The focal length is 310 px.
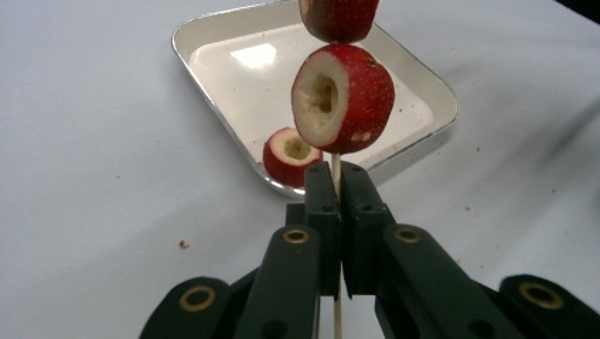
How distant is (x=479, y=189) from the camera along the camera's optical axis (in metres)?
0.188

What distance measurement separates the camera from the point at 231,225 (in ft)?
0.480

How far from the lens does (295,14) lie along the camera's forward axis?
242 millimetres

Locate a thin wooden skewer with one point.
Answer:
[336, 165]

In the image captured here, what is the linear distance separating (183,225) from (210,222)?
0.012 metres

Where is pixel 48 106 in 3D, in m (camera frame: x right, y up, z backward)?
(-0.136, 0.034, -0.164)

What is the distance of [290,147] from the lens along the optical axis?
15.5 centimetres

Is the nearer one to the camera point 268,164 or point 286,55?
point 268,164

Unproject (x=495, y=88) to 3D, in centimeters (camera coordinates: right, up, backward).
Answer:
(16.4, 6.8, -25.5)

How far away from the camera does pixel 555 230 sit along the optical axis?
181 mm

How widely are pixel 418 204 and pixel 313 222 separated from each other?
0.382 feet

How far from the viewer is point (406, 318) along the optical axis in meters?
0.062

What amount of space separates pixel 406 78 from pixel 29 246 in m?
0.238

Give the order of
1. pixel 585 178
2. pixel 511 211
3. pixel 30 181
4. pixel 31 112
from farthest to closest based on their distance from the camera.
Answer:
pixel 585 178
pixel 511 211
pixel 31 112
pixel 30 181

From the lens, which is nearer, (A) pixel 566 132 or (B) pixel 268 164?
(B) pixel 268 164

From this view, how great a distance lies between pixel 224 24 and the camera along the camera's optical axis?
0.213 metres

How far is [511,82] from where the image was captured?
0.867 ft
